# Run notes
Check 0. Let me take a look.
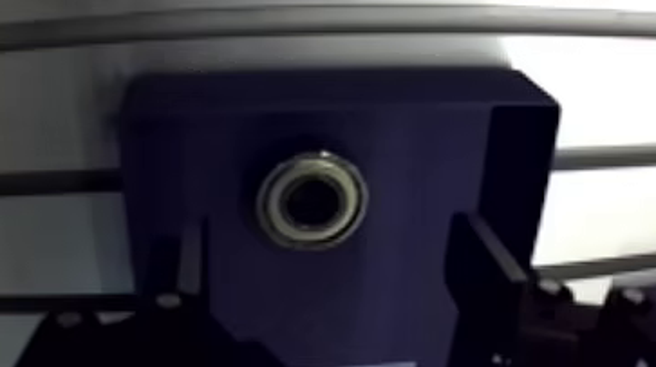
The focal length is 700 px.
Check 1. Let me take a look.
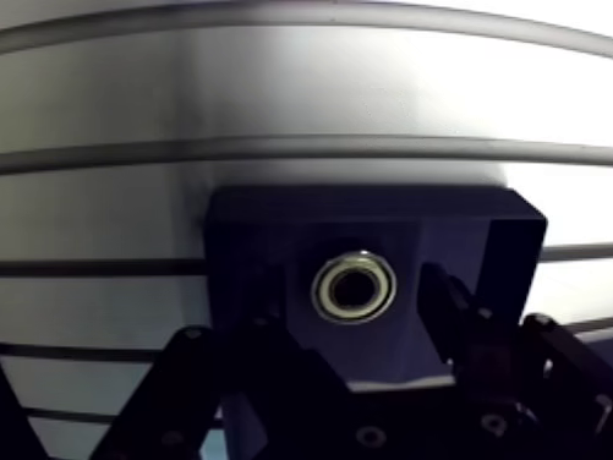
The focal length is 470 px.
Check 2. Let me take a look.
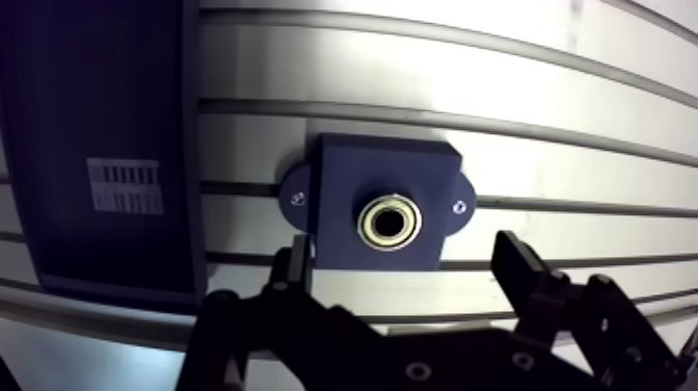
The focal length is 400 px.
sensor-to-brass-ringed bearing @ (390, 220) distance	214 millimetres
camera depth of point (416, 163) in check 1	178 millimetres
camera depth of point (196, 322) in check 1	203 millimetres
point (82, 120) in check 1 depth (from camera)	157 millimetres
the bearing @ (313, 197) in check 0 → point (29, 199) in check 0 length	93 millimetres
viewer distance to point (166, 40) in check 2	185 millimetres
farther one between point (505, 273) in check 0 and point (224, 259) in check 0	Point (224, 259) in check 0
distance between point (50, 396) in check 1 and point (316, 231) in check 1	175 millimetres
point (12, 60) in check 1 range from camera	143 millimetres
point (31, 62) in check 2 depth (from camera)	179 millimetres
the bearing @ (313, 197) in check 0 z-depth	216 millimetres
